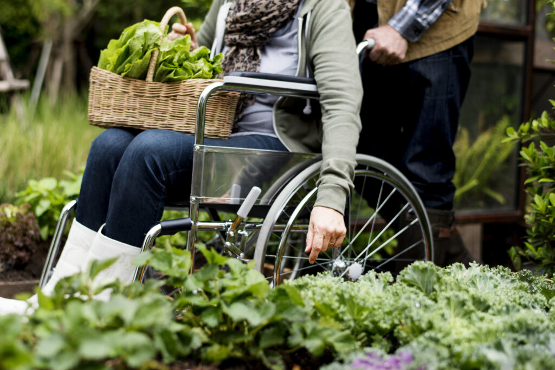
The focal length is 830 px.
Prompt: Find the distance between the wheelchair at (x=286, y=202) and the wicker basket at (x=158, y=99). Use cm. Round it.
Response: 43

Prompt: Could you estimate how far the leafy greens in basket at (x=168, y=58) is from the camera? Use cm. Round it.
Response: 213

Prompt: Work out how far the wheelchair is from the camera's viewpoint. Use cm. Round it.
Response: 208

Prompt: I need to know which is nearer the camera, the wicker basket at (x=158, y=99) or pixel (x=372, y=317).
Response: pixel (x=372, y=317)

Prompt: Which lies at a shorter distance from the camera: pixel (x=325, y=88) or pixel (x=438, y=134)?
Response: pixel (x=325, y=88)

Prompt: How far away from the viewer does pixel (x=328, y=200) sit? Use cm. Round it.
Response: 206

Prompt: Say how far the leafy greens in basket at (x=168, y=58) is from pixel (x=325, y=88). Use cm. Round it.
Response: 42

